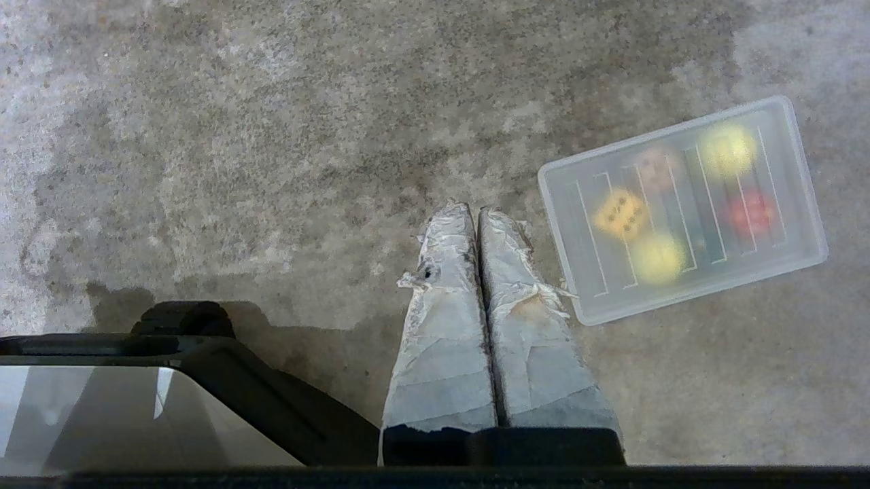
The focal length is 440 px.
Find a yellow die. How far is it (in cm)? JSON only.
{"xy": [620, 219], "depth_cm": 49.9}
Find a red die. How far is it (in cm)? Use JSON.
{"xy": [753, 219], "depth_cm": 48.2}
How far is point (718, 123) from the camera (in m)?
0.467
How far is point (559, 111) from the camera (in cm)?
54.3
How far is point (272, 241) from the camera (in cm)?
57.9
